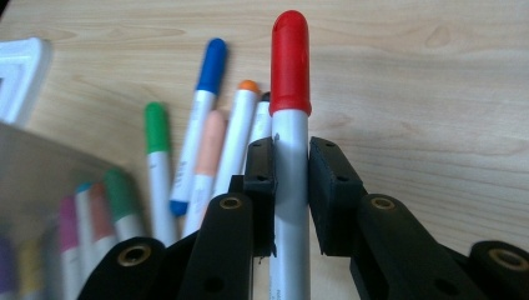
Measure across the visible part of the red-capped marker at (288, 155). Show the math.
Real size ≈ 1.2 cm
Edges: (275, 155), (307, 155)
Size in pixels = 307 - 275 = 32 px
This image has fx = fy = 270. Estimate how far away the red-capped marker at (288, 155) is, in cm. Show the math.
Depth = focal length * real size / size in pixels = 270 * 1.2 / 32 = 10.1 cm
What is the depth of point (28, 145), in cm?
16.5
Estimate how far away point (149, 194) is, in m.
0.21
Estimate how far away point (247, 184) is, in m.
0.08
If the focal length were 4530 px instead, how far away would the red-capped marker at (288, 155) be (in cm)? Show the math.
Depth = focal length * real size / size in pixels = 4530 * 1.2 / 32 = 169.9 cm
